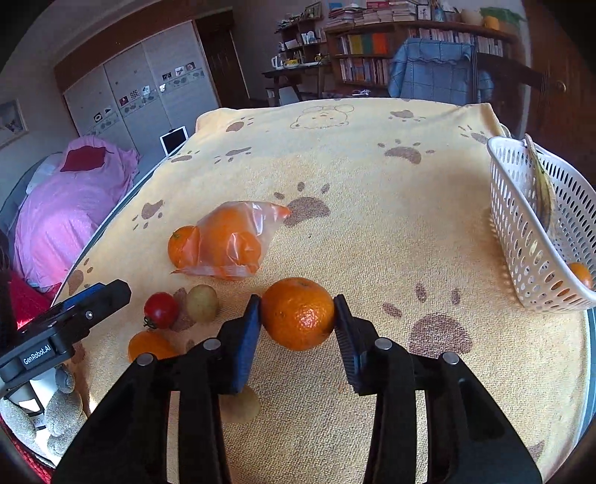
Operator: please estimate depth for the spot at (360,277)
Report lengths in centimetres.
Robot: roughly 15.9 cm
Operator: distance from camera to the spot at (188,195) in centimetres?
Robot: roughly 28.4 cm
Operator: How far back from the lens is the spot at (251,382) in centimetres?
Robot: roughly 12.5 cm
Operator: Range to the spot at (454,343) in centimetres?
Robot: roughly 11.0 cm
